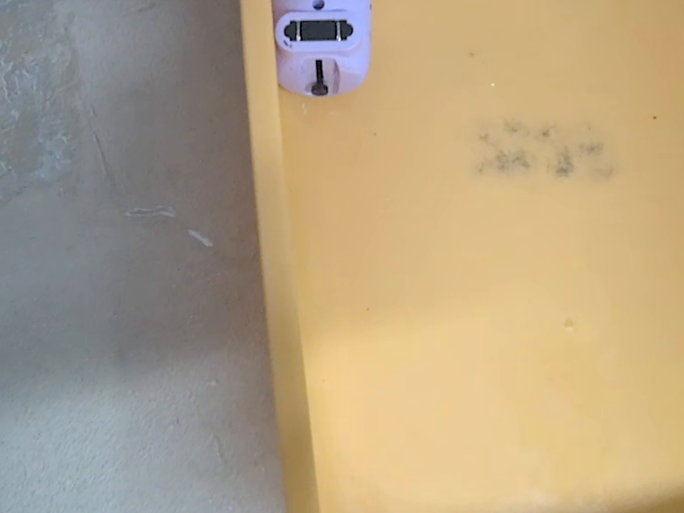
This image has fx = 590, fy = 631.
**What is the distance between the camera and the point at column 670, row 100?**
~25.1 centimetres

**Depth reading at the point at column 198, row 297?**
~20.1 centimetres

**Estimate how far from the lens the point at column 376, row 340 is.**
~21.0 centimetres

**Depth-wise, the point at column 107, row 338 or the point at column 671, row 493: which comes first?**
the point at column 107, row 338

**What distance is the point at column 71, row 48 from the camera at?**
~20.4 centimetres

**What depth does the camera see the point at column 91, row 311 at?**
~19.3 centimetres

**I want to know how far the point at column 91, row 311 is from the point at column 71, row 48.**
~8.8 centimetres

